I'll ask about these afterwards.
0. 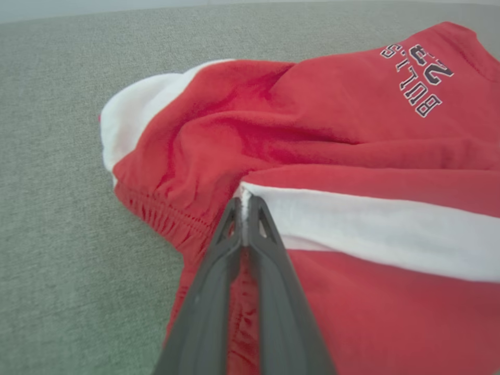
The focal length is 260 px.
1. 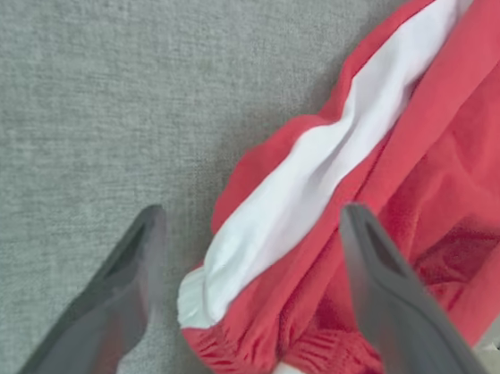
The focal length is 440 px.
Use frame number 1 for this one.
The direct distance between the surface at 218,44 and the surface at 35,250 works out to 10.3 centimeters.
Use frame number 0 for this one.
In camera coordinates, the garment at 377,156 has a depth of 14.2 centimeters.
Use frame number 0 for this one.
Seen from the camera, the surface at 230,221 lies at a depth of 9.4 centimeters.
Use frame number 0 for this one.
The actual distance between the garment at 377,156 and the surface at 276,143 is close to 5.7 centimeters.
